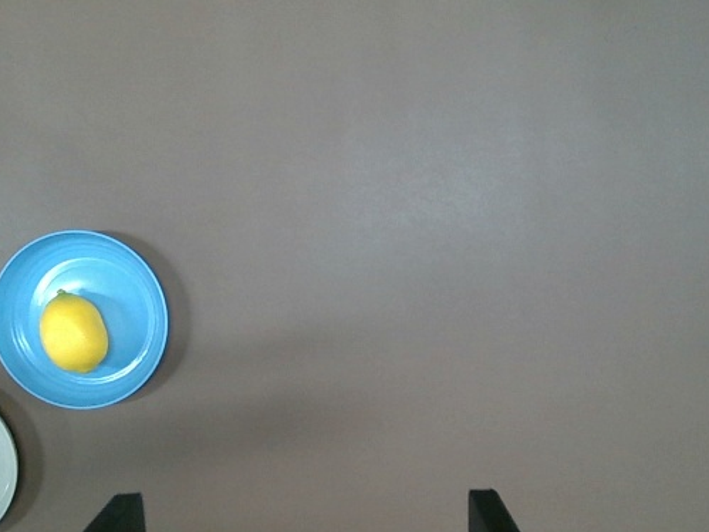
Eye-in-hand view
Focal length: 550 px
Under 100 centimeters from the camera, the yellow lemon near 74,332? (yes/no)
Answer: Yes
Tell me the distance from the viewpoint to the blue plate near 132,370. Answer in centimetres.
Answer: 60.4 centimeters
does the surface at 296,474 sit further than 100 centimeters away from the lens
(yes/no)
Answer: No
Give the depth of the surface at 138,178 relative to the camera. Answer in centimetres.
Answer: 61.6 centimeters
